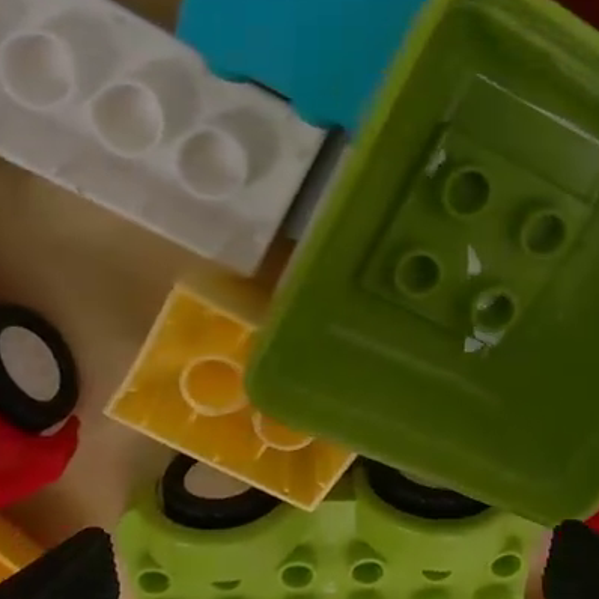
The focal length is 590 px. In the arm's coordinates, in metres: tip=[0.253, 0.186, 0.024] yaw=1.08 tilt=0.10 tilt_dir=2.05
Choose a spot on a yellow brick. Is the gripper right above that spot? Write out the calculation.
Yellow brick: at (231, 401)
Spot straight below the gripper: (324, 455)
Gap right in the picture ≈ -0.019 m
Gap up in the picture ≈ 0.014 m
Picture right, in the arm's axes = (cos(yaw), sin(yaw)) = (cos(1.08), sin(1.08)) = (0.471, 0.882)
Picture up, in the arm's axes = (-sin(yaw), cos(yaw)) = (-0.882, 0.471)
Move = gap right × picture right + gap up × picture up = -0.019 × (0.471, 0.882) + 0.014 × (-0.882, 0.471) = (-0.021, -0.010) m
Target = tip + move = (0.253, 0.186) + (-0.021, -0.010) = (0.232, 0.176) m
Length of the move = √((-0.021)² + (-0.010)²) = 0.023 m
Lined up (within 0.02 m)? 0.023 ≥ 0.02, so no
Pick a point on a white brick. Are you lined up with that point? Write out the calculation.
White brick: at (85, 91)
Spot straight below the gripper: (324, 455)
Gap right in the picture ≈ -0.041 m
Gap up in the picture ≈ 0.071 m
Picture right, in the arm's axes = (cos(yaw), sin(yaw)) = (cos(1.08), sin(1.08)) = (0.471, 0.882)
Picture up, in the arm's axes = (-sin(yaw), cos(yaw)) = (-0.882, 0.471)
Move = gap right × picture right + gap up × picture up = -0.041 × (0.471, 0.882) + 0.071 × (-0.882, 0.471) = (-0.082, -0.003) m
Target = tip + move = (0.253, 0.186) + (-0.082, -0.003) = (0.171, 0.183) m
Length of the move = √((-0.082)² + (-0.003)²) = 0.082 m
Lined up (within 0.02 m)? 0.082 ≥ 0.02, so no
